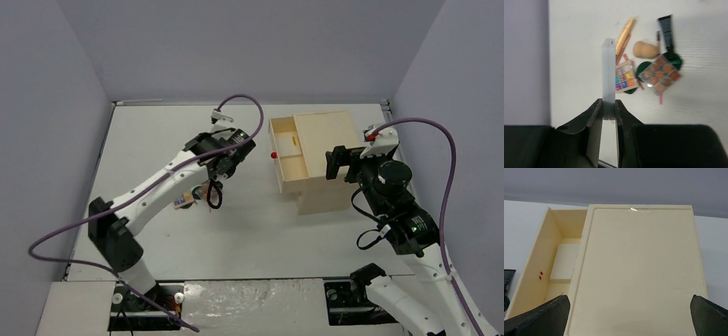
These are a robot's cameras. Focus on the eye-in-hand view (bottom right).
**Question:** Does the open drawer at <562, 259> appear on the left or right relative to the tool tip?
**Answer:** Left, as far as I can tell.

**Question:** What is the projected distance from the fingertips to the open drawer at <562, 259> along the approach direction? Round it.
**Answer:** Still 16 centimetres.

